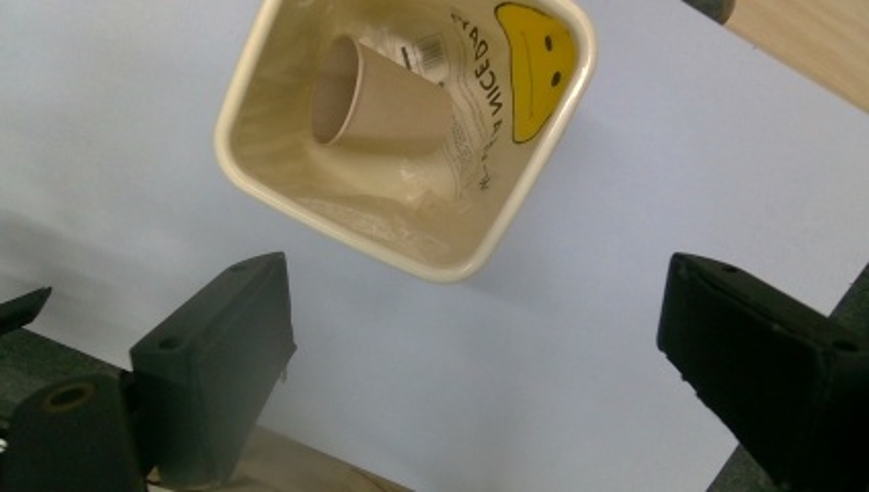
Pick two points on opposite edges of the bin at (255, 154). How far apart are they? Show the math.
Actual size ≈ 15.7 cm
Edge pixels: (253, 31), (544, 161)
Size in the image = √((544 − 253)² + (161 − 31)²) = 319 px
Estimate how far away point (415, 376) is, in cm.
41.1
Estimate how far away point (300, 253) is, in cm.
38.5
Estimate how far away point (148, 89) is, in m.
0.352
